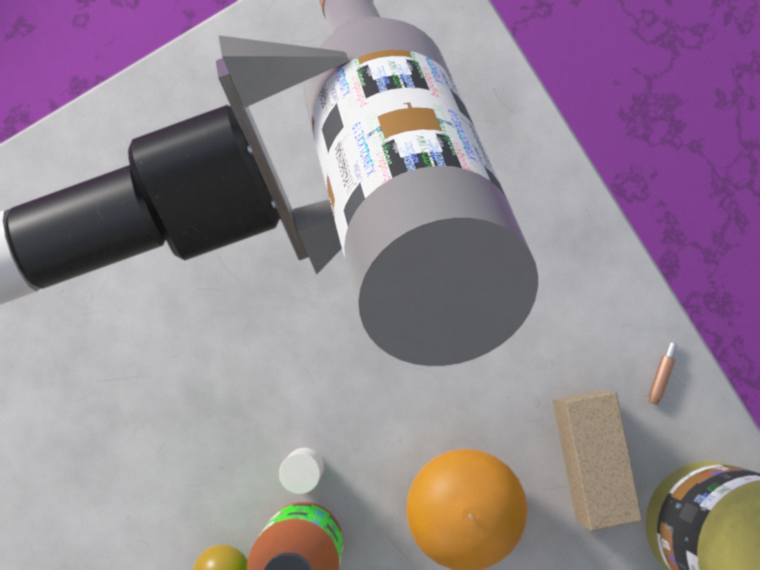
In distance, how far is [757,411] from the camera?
5.134ft

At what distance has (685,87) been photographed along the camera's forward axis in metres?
1.587

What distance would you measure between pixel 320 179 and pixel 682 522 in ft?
1.121

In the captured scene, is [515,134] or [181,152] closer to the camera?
[181,152]

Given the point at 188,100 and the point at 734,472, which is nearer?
the point at 734,472

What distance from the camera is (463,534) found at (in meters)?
0.883

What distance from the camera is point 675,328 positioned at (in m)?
0.964

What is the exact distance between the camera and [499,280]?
56.6cm

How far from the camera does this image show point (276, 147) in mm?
971

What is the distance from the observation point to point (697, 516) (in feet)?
2.693

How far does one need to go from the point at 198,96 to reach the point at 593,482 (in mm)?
384

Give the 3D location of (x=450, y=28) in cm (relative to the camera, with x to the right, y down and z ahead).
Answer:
(5.1, -18.3, 97.7)

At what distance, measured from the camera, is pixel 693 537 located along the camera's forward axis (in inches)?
32.10

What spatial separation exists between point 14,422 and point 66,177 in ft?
0.577

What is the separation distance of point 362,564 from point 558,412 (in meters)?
0.173

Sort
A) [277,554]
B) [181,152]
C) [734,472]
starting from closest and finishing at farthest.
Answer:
1. [181,152]
2. [277,554]
3. [734,472]

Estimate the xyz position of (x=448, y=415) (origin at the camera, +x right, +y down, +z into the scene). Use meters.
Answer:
(0.048, 0.091, 0.960)
